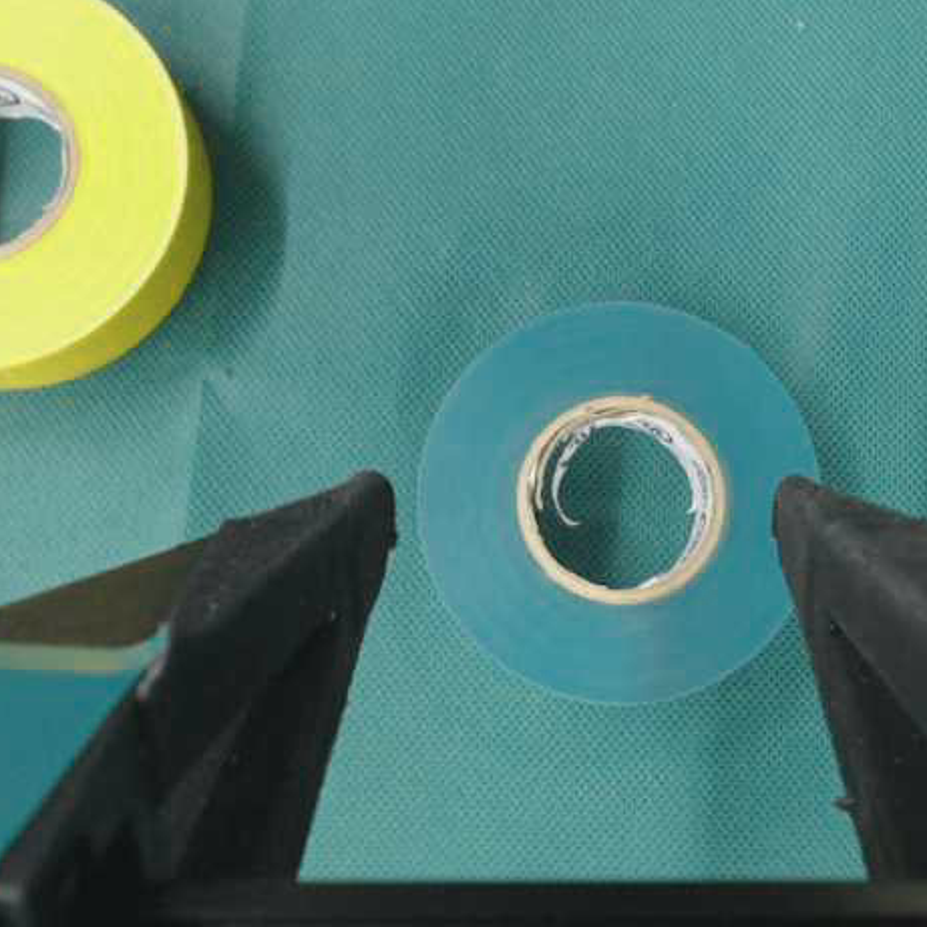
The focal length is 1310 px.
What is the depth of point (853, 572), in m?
0.12
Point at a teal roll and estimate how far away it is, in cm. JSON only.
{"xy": [618, 628], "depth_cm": 22.7}
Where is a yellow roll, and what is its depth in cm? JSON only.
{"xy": [81, 183], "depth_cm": 22.8}
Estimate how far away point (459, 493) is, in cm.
22.8
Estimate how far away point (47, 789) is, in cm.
7.8
